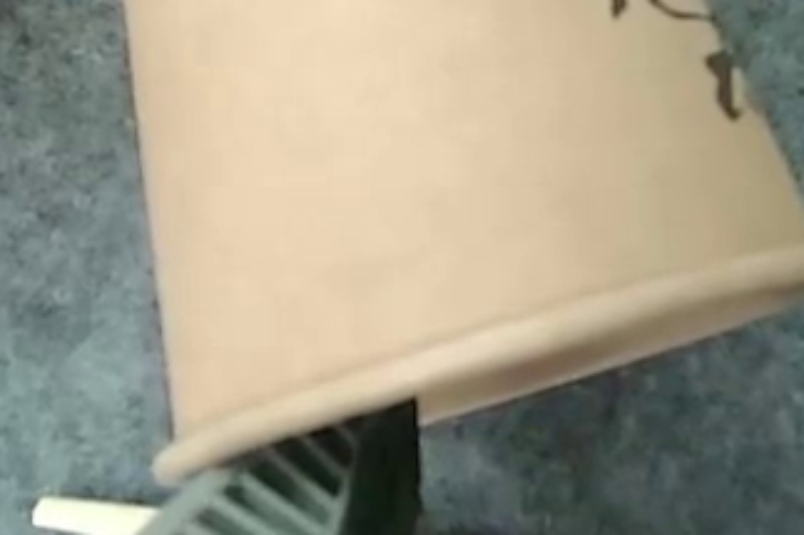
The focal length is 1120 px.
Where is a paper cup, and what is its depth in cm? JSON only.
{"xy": [466, 165], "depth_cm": 9.5}
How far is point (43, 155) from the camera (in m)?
0.165
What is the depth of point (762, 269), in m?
0.097
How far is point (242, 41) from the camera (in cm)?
10.4
